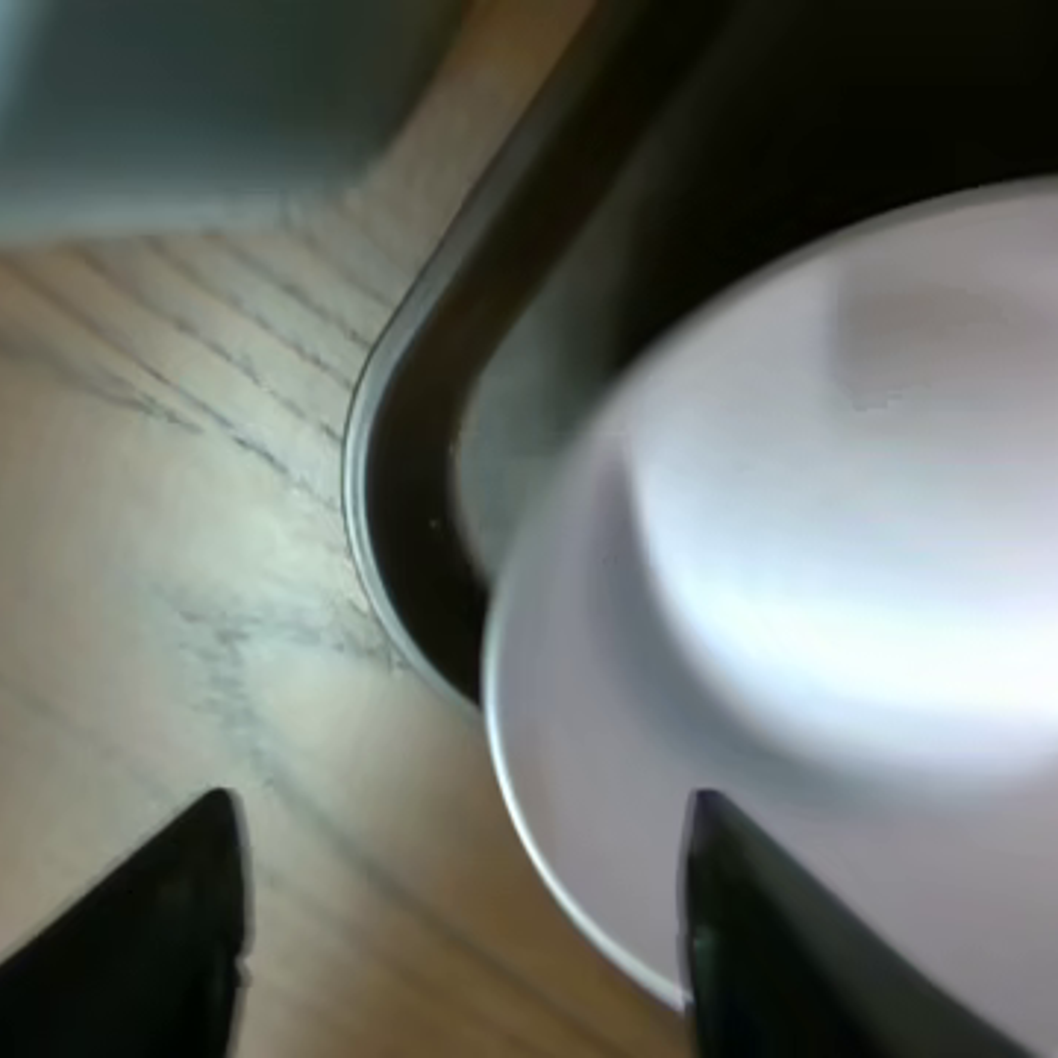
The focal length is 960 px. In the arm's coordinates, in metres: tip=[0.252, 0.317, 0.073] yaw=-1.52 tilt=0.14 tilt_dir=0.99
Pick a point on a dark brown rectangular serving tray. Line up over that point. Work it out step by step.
Dark brown rectangular serving tray: at (745, 121)
Going straight down, the gripper lands at: (503, 577)
Gap right in the picture: about 0.032 m
Gap up in the picture: about 0.073 m
Picture right, in the arm's axes = (cos(yaw), sin(yaw)) = (cos(-1.52), sin(-1.52)) = (0.051, -0.999)
Picture up, in the arm's axes = (-sin(yaw), cos(yaw)) = (0.999, 0.051)
Move = gap right * picture right + gap up * picture up = 0.032 * (0.051, -0.999) + 0.073 * (0.999, 0.051) = (0.075, -0.028) m
New position = tip + move = (0.252, 0.317) + (0.075, -0.028) = (0.327, 0.289) m
Length of the move = sqrt(0.075^2 + (-0.028)^2) = 0.080 m
Lined up already (within 0.02 m)? 0.080 >= 0.02, so no
